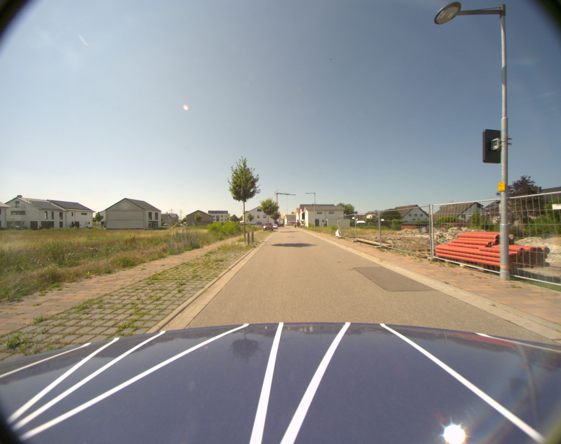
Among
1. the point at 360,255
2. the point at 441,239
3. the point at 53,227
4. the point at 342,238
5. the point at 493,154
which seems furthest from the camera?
the point at 53,227

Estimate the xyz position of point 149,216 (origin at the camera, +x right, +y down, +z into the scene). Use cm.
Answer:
(-4171, -259, 6234)

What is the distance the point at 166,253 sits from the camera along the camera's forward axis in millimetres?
8934

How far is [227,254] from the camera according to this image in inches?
406

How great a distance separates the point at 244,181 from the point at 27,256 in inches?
476

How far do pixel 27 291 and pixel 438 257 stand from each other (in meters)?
11.0

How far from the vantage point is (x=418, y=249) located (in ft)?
59.6

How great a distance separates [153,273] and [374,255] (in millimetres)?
8964

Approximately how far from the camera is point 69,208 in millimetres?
62023

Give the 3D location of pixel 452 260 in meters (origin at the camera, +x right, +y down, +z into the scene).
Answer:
(5.26, 1.11, 6.08)

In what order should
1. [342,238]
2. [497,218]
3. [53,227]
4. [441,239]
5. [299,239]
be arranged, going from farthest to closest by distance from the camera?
1. [53,227]
2. [497,218]
3. [441,239]
4. [299,239]
5. [342,238]

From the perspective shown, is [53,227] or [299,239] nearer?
[299,239]

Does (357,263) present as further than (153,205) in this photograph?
No

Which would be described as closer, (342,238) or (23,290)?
(23,290)

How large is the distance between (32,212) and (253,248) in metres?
79.1

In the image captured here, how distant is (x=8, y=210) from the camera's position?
47.9m

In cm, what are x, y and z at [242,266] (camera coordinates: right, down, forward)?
(-152, 166, 770)

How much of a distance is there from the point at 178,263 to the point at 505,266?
32.5 feet

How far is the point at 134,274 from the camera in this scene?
626 cm

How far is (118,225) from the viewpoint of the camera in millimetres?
60135

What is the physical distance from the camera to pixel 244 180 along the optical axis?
43.5 ft

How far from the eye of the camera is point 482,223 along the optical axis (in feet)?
109

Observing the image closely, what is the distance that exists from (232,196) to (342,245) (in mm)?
8396
